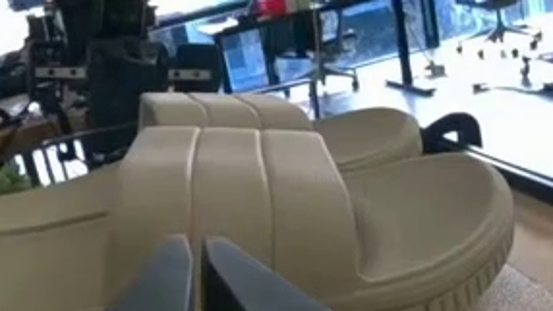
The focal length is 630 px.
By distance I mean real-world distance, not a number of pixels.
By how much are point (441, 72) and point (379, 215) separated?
17.630 ft

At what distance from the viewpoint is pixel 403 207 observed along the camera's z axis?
260mm

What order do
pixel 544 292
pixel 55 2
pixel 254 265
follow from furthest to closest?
pixel 55 2 > pixel 544 292 > pixel 254 265

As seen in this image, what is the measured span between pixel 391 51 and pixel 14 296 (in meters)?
5.37

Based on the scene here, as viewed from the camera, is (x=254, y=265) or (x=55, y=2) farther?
(x=55, y=2)

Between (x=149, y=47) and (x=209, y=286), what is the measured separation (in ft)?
1.73

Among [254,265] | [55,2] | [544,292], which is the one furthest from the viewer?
[55,2]

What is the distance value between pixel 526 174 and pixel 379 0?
4.82 m

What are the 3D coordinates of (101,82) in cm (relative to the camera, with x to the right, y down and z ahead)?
(-16.1, -6.8, 56.9)

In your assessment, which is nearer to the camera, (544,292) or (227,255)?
(227,255)

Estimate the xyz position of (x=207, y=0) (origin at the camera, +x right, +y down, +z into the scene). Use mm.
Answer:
(-553, -1224, 5019)

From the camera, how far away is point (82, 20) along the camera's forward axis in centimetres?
61.6

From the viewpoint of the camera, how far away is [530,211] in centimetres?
62.8

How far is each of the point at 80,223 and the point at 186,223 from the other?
0.15 m

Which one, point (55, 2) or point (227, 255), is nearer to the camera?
point (227, 255)

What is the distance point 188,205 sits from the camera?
0.18 metres

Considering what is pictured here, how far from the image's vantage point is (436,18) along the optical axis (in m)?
5.40

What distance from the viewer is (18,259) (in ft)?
0.87

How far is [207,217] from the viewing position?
0.569ft

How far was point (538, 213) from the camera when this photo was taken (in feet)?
2.04

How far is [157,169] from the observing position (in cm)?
18.9

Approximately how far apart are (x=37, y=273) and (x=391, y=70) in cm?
534.0

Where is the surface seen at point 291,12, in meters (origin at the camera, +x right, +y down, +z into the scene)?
(0.093, -1.125, 5.111)
